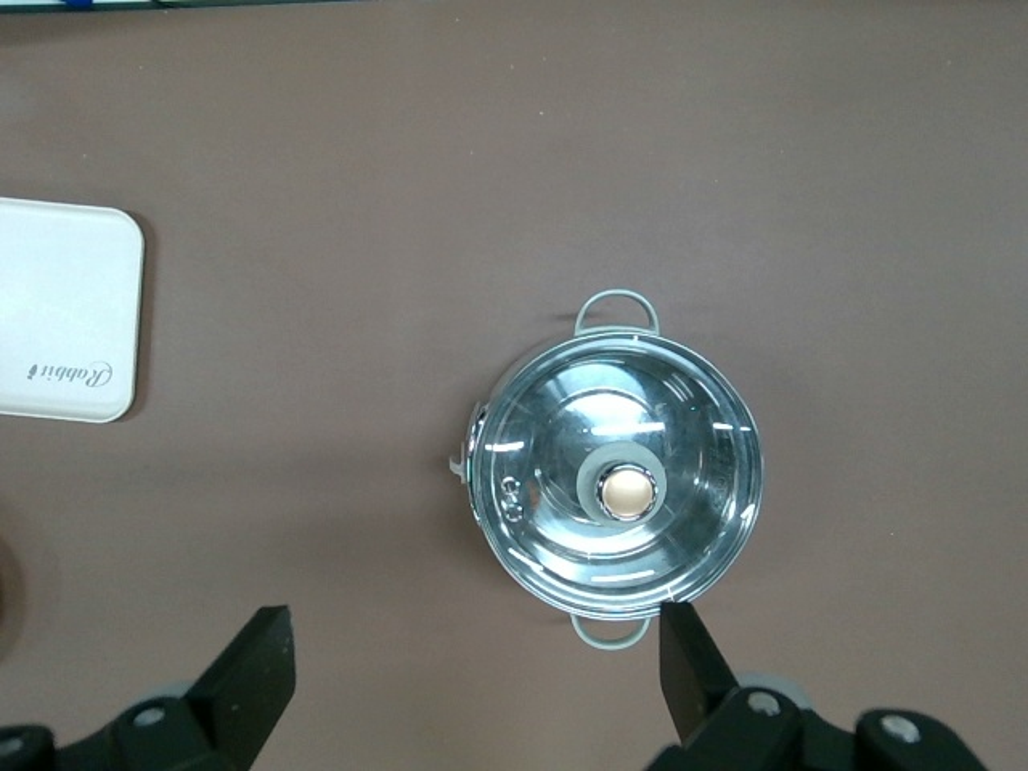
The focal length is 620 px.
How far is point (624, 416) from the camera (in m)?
0.61
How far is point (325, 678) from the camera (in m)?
0.66
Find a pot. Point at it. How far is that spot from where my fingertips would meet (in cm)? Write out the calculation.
Where the fingertips would meet: pixel (477, 614), depth ≈ 16.4 cm
Pot: pixel (607, 465), depth ≈ 47.1 cm
Ahead = object depth - fingertip depth = 47.1 - 16.4 = 30.7 cm
Right of the fingertips ≈ 7.9 cm
Down from the fingertips ≈ -0.2 cm
Total distance = sqrt(ahead^2 + right^2 + down^2) = sqrt(30.7^2 + 7.9^2 + (-0.2)^2) = 31.7 cm
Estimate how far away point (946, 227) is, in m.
0.63
